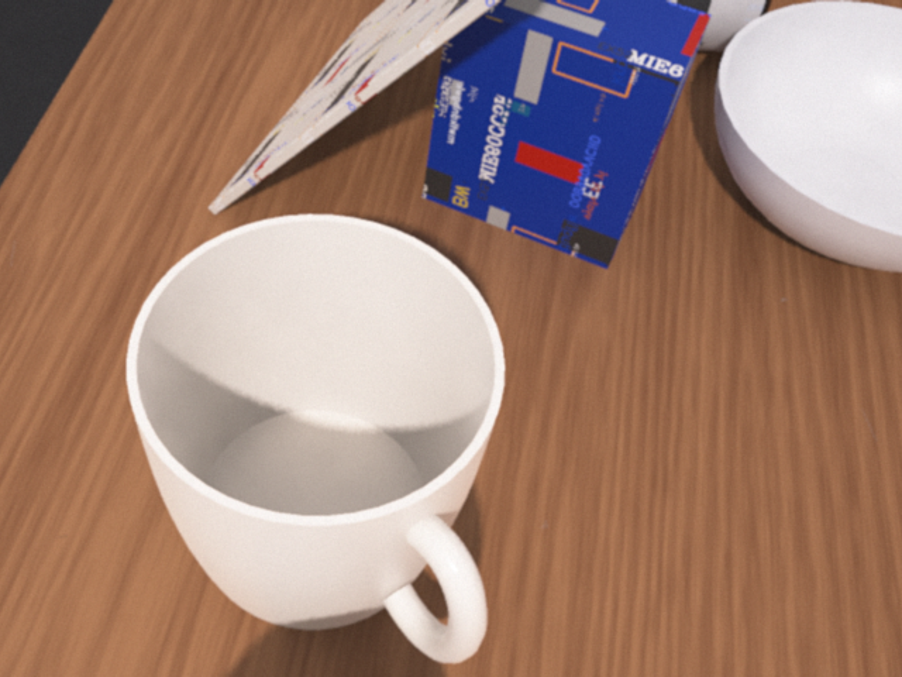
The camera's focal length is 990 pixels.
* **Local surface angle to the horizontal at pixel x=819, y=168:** 0 deg
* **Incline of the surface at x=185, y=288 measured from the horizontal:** 90 deg
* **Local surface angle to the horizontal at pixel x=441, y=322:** 88 deg
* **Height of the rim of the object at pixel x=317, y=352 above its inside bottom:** 0.09 m
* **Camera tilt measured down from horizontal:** 53 deg
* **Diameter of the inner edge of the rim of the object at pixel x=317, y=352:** 0.09 m
